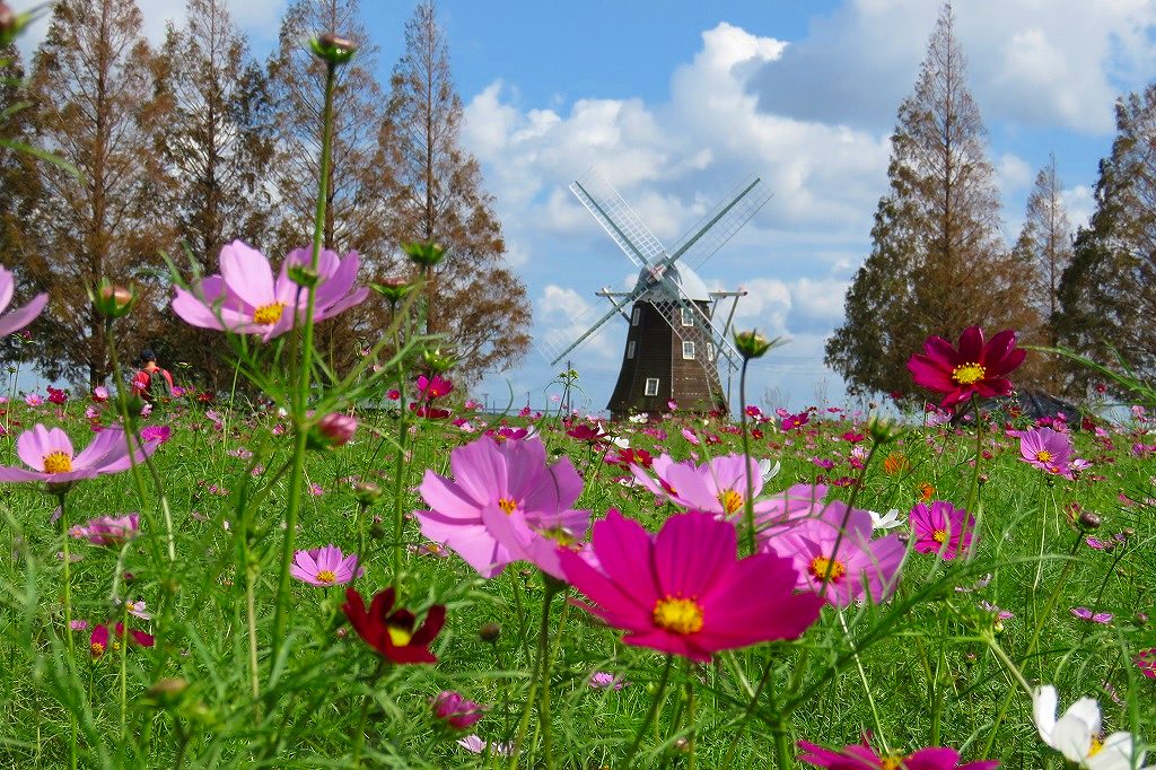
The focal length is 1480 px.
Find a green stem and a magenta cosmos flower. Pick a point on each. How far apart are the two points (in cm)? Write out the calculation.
Green stem: pixel (307, 367), depth ≈ 50.2 cm
Magenta cosmos flower: pixel (688, 587), depth ≈ 49.4 cm
Offset in the image plane ≈ 14.8 cm
Depth offset = 50.2 - 49.4 = 0.8 cm
Straight-line distance = √(offset in the image plane² + depth offset²) = √(14.8² + 0.8²) = 14.8 cm
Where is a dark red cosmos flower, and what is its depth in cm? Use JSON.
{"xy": [966, 366], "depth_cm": 80.5}
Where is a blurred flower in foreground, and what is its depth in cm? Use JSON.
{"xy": [889, 760], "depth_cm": 55.5}
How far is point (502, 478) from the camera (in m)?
0.563
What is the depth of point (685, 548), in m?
0.495
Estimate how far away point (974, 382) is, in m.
0.789
